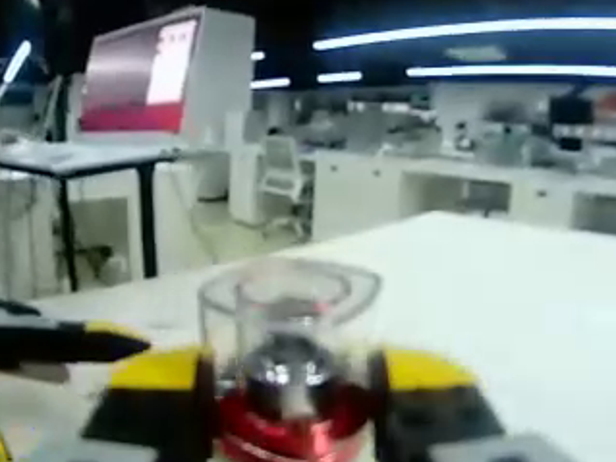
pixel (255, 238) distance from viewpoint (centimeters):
354
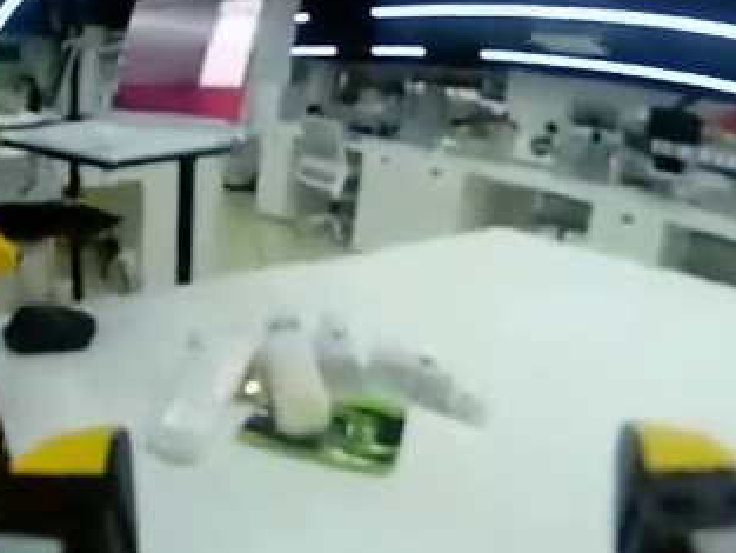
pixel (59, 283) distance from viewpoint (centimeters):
170
